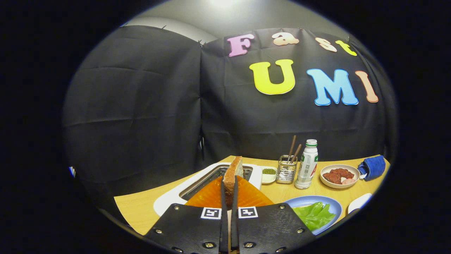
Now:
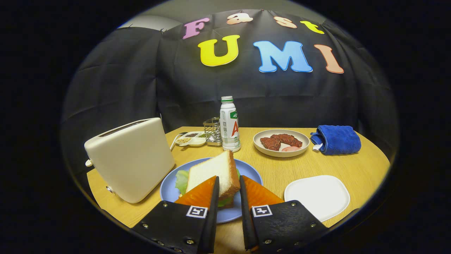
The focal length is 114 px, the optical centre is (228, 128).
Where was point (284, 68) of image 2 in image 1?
[337, 101]
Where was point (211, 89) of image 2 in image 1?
[268, 120]
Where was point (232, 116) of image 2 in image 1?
[315, 160]
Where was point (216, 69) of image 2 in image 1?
[273, 98]
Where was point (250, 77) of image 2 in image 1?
[306, 109]
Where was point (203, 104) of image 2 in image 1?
[260, 136]
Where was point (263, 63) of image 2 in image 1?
[318, 95]
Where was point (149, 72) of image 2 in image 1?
[193, 91]
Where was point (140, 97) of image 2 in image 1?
[183, 118]
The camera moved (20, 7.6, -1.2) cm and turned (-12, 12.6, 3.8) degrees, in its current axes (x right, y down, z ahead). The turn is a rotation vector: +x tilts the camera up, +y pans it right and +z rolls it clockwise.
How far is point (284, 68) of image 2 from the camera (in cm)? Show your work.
In image 1: (337, 101)
Lens distortion: too large to triangulate
Depth by eye ≈ 51.8 cm
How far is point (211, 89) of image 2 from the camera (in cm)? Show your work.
In image 1: (268, 120)
Lens distortion: too large to triangulate
Depth by eye ≈ 67.0 cm
